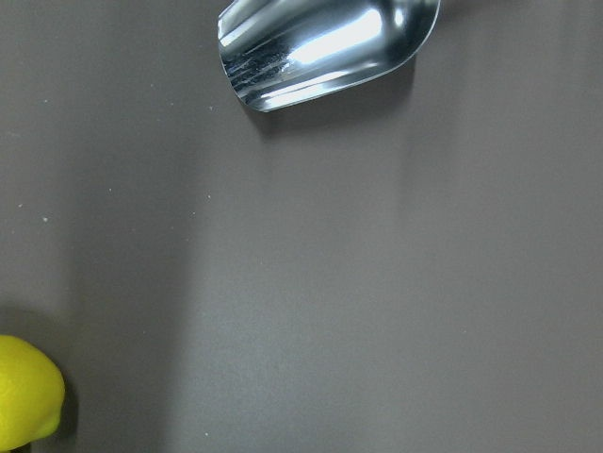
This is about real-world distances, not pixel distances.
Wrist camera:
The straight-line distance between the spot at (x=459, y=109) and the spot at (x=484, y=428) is 0.25 metres.
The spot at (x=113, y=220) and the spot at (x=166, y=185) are 0.05 metres apart.
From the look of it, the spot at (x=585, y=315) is 0.34 metres from the camera.
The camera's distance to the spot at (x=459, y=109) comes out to 0.32 metres.
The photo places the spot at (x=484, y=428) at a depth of 0.35 metres.
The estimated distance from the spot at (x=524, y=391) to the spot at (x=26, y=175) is 0.41 metres.
